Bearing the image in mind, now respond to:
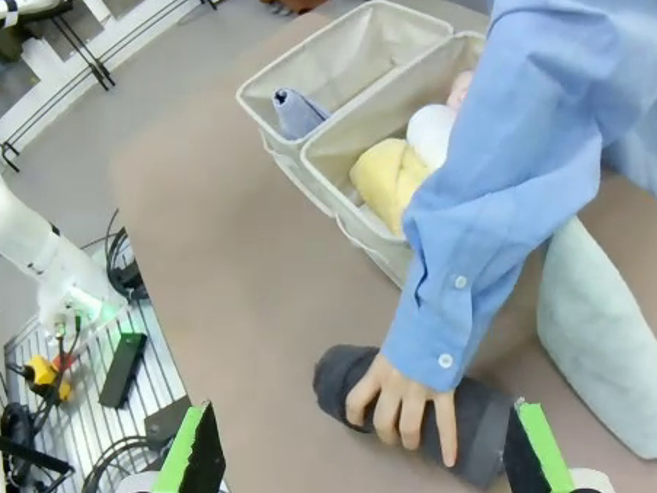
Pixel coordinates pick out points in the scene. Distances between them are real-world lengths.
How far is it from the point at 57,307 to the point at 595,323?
985 mm

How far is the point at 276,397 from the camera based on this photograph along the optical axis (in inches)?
23.69

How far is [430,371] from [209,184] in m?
0.610

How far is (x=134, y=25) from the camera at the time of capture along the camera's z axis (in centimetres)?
388.7

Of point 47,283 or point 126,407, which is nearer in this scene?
point 126,407

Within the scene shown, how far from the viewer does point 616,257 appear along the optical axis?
1.720 ft

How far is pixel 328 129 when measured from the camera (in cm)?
62.2

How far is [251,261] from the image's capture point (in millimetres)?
748

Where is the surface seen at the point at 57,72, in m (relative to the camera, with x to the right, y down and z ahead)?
(-2.223, -1.441, 3.793)

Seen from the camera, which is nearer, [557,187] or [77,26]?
[557,187]

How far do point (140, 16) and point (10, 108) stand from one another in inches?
51.54

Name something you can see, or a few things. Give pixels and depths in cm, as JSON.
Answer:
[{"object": "pale teal cone", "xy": [606, 340], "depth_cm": 38.2}, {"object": "yellow roll", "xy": [388, 181], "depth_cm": 61.2}, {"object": "dark grey roll", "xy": [482, 438], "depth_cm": 40.9}, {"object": "upright periwinkle-blue cone towel", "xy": [296, 113], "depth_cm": 69.4}]

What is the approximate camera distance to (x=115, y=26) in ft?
12.549

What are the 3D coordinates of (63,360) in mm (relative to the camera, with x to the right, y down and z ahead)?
(-534, 223, 953)

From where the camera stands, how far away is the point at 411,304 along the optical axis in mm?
410

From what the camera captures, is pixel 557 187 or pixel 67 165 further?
pixel 67 165

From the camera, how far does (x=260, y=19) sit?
3.351 meters

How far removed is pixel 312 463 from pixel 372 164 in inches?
14.05
